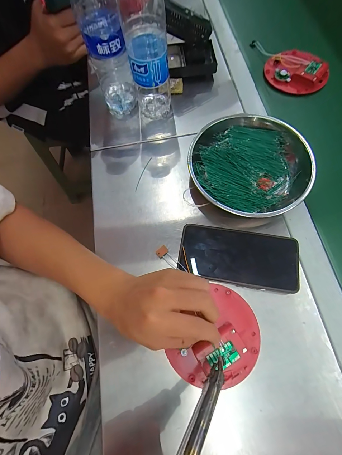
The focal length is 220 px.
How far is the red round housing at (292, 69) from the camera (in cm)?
44.0
